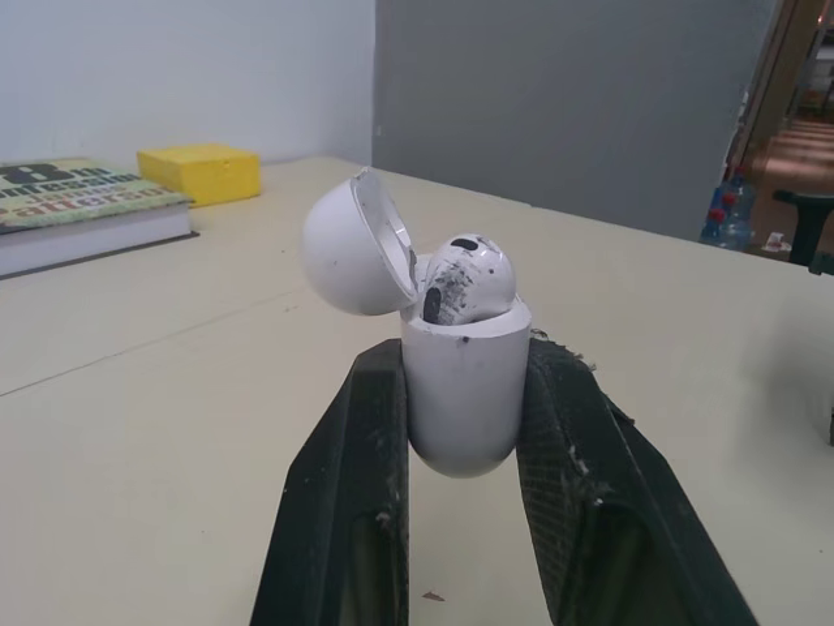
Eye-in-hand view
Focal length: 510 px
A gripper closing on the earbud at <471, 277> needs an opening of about 1.3 centimeters.
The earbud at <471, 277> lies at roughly 7.3 centimeters from the camera.
